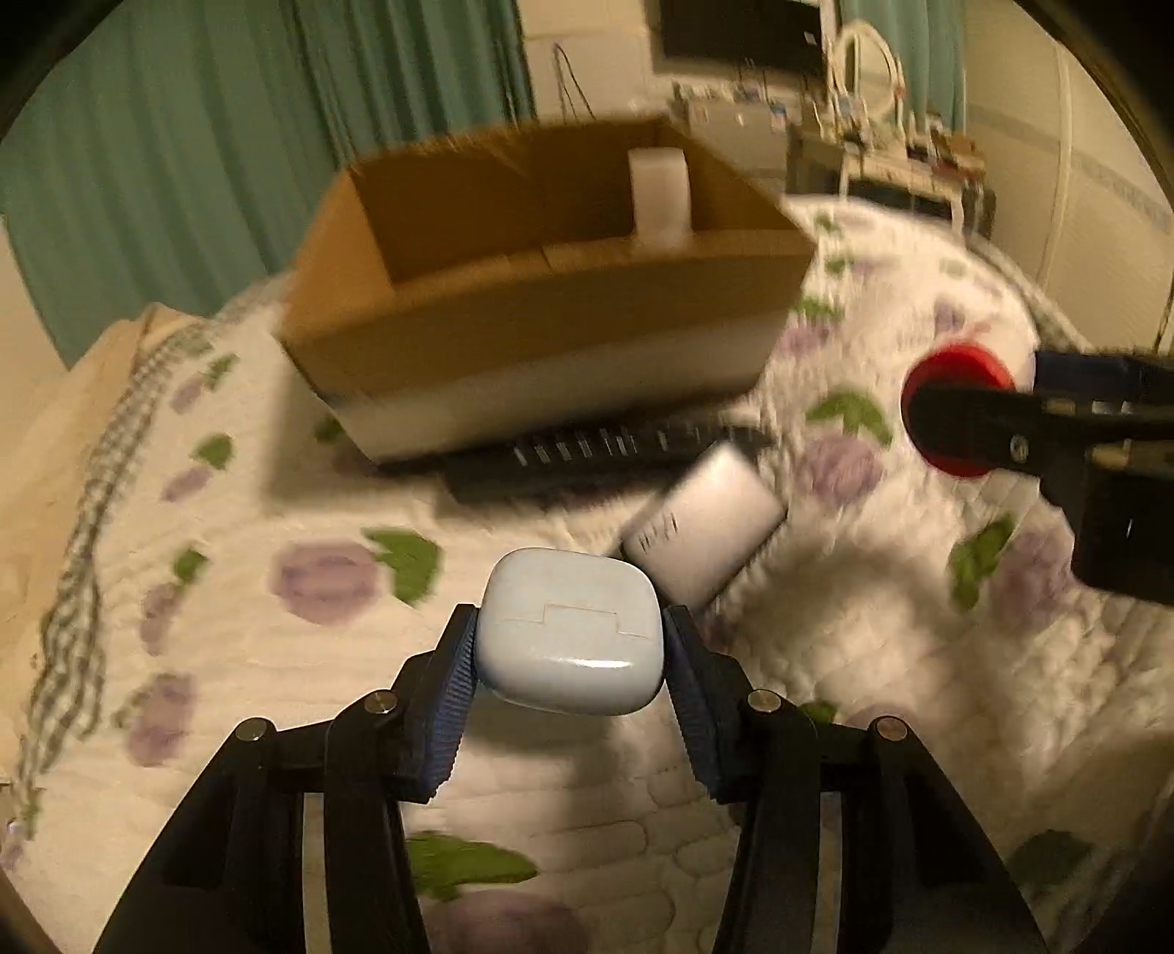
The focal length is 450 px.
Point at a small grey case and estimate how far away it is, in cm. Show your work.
Location: (705, 529)
Edge pixels: (669, 491), (742, 566)
Apparent size = sqrt((742 - 669)**2 + (566 - 491)**2) = 105 px
Real size ~ 4.0 cm
Depth = focal length * real size / apparent size = 450 * 4.0 / 105 = 17.1 cm
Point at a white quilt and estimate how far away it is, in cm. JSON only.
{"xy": [918, 661], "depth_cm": 12.5}
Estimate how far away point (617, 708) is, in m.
0.097
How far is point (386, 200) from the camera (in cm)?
23.2
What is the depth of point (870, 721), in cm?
11.4
